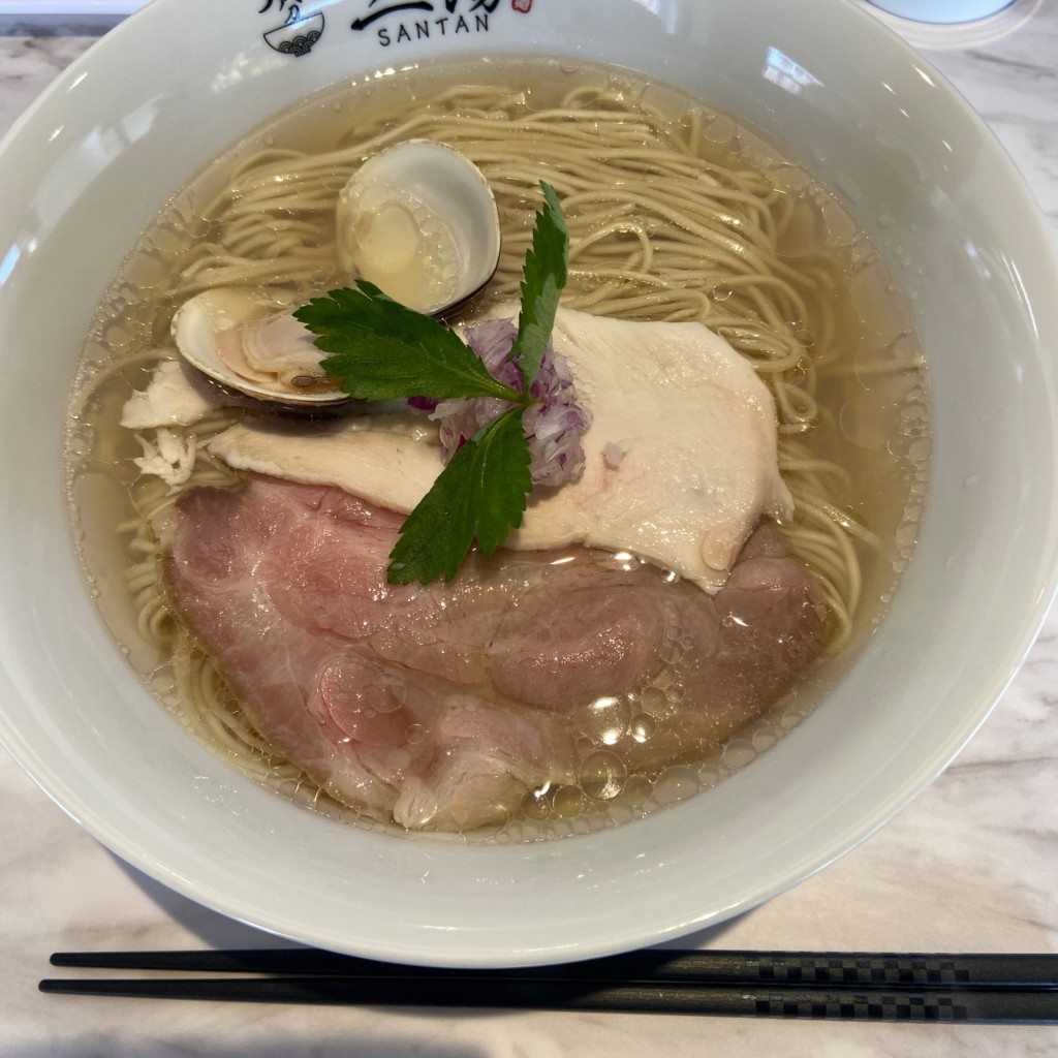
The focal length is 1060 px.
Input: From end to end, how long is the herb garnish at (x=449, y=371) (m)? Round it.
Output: 0.07 meters
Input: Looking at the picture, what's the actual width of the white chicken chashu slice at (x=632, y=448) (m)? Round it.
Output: 0.05 meters
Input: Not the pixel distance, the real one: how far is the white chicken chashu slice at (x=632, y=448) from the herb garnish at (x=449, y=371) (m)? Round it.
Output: 0.04 meters
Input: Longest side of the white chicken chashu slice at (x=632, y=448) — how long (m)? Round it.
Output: 0.11 meters
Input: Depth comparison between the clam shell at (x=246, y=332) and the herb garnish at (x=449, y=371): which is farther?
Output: The clam shell
